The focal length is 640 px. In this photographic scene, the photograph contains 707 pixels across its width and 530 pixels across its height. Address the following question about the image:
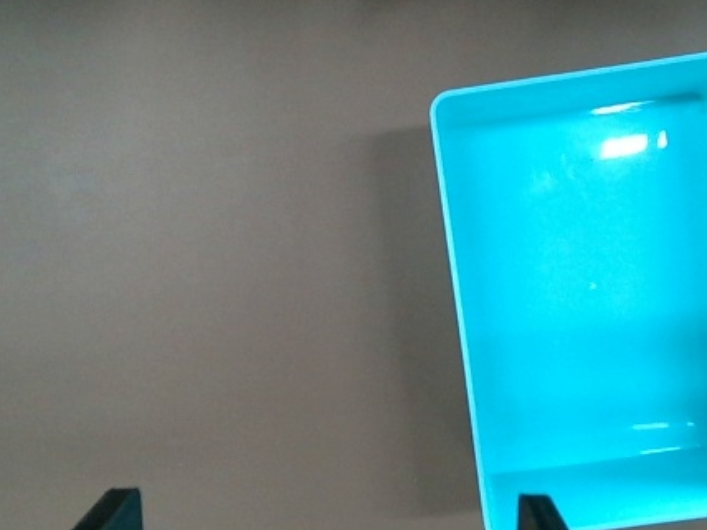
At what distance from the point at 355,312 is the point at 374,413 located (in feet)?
0.29

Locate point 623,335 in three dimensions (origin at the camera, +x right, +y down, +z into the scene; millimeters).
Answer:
(229, 60, 532)

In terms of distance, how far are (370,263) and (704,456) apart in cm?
32.1

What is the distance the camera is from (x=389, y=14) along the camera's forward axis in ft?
1.75

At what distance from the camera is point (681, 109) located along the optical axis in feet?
1.70

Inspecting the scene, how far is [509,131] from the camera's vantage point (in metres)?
0.53

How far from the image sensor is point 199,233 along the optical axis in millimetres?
554

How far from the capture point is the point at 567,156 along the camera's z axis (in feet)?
1.73

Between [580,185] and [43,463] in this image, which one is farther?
[43,463]

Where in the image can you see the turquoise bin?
(460, 291)

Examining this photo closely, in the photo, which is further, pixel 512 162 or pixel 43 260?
pixel 43 260

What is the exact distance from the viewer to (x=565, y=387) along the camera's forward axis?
538 mm

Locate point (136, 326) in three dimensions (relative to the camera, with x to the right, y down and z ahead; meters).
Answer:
(-0.189, 0.053, 0.562)

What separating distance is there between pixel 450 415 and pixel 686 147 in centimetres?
29.9

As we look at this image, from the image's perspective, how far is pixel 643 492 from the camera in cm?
47.3

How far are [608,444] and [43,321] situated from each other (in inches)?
19.81

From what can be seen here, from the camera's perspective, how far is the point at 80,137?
55.7cm

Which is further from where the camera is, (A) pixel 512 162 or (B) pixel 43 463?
(B) pixel 43 463
